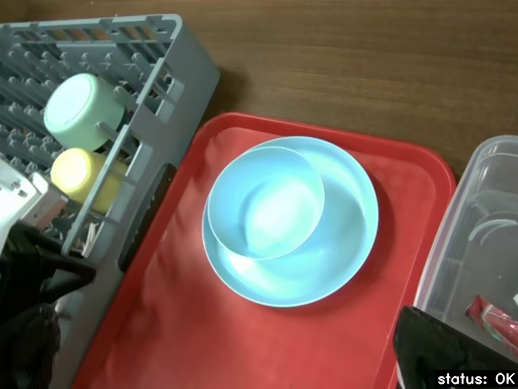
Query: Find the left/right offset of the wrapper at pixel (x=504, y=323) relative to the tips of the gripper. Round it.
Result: I'd say 21 centimeters right.
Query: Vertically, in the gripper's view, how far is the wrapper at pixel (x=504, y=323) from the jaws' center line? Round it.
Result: I'd say 12 centimeters down.
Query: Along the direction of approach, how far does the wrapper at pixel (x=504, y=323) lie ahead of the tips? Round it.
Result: Approximately 12 centimeters.
